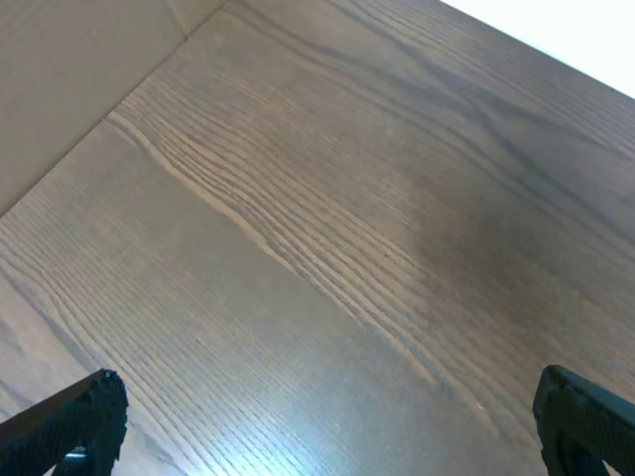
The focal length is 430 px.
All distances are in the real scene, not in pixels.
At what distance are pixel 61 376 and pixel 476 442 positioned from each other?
37.6 centimetres

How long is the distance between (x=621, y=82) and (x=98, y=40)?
0.538 m

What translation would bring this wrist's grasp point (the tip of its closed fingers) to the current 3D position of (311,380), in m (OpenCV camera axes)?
(-0.005, 0.091, 0.281)

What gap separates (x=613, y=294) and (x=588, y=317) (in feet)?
0.106

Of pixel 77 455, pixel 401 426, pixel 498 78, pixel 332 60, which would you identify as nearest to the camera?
pixel 77 455

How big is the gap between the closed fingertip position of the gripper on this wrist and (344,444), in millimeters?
297

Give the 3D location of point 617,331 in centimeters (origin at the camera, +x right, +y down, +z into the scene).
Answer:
(25.7, 8.0, 36.3)

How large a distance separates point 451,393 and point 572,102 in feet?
1.046

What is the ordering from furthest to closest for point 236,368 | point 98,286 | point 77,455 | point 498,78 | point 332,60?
point 332,60 > point 498,78 > point 98,286 > point 236,368 > point 77,455

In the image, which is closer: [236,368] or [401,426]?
[401,426]

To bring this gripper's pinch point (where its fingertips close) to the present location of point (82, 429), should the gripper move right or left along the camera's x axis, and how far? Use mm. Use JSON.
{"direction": "left", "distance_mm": 45}

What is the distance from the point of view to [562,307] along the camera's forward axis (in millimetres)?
374

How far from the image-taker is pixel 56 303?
42.6cm

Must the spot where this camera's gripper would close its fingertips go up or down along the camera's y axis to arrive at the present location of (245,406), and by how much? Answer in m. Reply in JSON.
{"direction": "down", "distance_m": 0.114}

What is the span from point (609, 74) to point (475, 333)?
0.306 meters

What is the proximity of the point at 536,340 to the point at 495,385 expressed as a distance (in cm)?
5.4

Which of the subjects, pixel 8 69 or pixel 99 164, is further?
pixel 99 164

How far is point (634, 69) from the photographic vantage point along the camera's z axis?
0.422 meters

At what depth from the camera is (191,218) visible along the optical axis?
1.446 ft

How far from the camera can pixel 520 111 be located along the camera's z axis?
0.441 meters

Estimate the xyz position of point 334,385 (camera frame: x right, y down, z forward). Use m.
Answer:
(0.014, 0.128, 0.373)

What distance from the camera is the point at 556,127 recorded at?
1.414 ft

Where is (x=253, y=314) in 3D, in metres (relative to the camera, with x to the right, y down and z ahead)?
(-0.060, 0.071, 0.401)

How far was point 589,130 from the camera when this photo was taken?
0.426 metres

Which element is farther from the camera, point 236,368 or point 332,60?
point 332,60

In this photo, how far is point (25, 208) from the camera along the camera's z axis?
1.525 ft

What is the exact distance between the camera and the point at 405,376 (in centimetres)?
37.0
